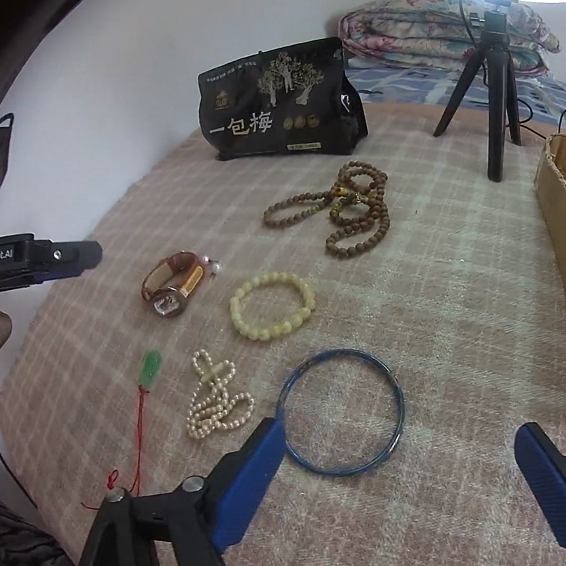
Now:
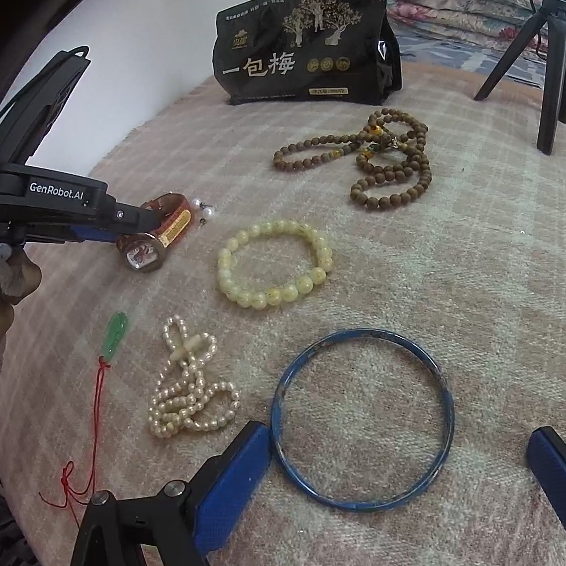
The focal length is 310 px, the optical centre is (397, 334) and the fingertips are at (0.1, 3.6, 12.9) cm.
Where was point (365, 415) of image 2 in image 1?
[344, 407]
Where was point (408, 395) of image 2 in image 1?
[373, 392]
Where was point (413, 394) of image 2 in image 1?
[376, 391]
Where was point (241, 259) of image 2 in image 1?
[248, 304]
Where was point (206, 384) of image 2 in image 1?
[230, 396]
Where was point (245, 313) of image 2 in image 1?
[254, 344]
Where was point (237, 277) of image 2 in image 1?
[246, 318]
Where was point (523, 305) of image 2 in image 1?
[459, 319]
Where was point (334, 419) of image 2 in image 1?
[322, 412]
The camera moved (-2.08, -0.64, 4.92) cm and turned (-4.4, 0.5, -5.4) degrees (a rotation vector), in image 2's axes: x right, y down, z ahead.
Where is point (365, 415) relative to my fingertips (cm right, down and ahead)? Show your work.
Match in image 1: (344, 407)
Lens distortion: small
Without the rotation = (344, 407) rotated by (4.4, -0.5, 5.4) degrees = (337, 377)
Parallax in y = 377 - 415 = -38 px
Pixels from centre = 377 - 334 = 43 px
Depth = (focal length · move down - pixels from centre · move ahead) / parallax = (310 · (-0.64) - 43 · 4.92) / (-38) = (-198.4 - 211.56) / (-38) = -409.96 / (-38) = 10.8 cm
Right of the camera = (x - centre x) · depth / focal length = (365 - 397) · 10.8 / 310 = -1.1 cm
Down from the camera = (y - centre y) · depth / focal length = (415 - 334) · 10.8 / 310 = 2.8 cm
From the fingertips = (right, down, depth) - fingertips = (-1.1, 2.8, 10.8) - (0.1, 3.6, 12.9) = (-1.2, -0.8, -2.1) cm
Would closing now pinch that exact spot? maybe
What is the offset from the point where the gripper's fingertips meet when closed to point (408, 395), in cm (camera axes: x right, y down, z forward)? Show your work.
Match in image 1: (373, 392)
Lens distortion: small
Without the rotation = (373, 392) rotated by (4.4, -0.5, 5.4) degrees = (366, 365)
Parallax in x = 366 - 408 = -42 px
Pixels from centre = 366 - 397 = -31 px
Depth = (focal length · move right - pixels from centre · move ahead) / parallax = (310 · (-2.08) - (-31) · 4.92) / (-42) = (-644.8 - (-152.52)) / (-42) = -492.28 / (-42) = 11.7 cm
Right of the camera = (x - centre x) · depth / focal length = (408 - 397) · 11.7 / 310 = 0.4 cm
Down from the camera = (y - centre y) · depth / focal length = (395 - 334) · 11.7 / 310 = 2.3 cm
From the fingertips = (right, down, depth) - fingertips = (0.4, 2.3, 11.7) - (0.1, 3.6, 12.9) = (0.3, -1.3, -1.2) cm
Would closing now pinch that exact spot? maybe
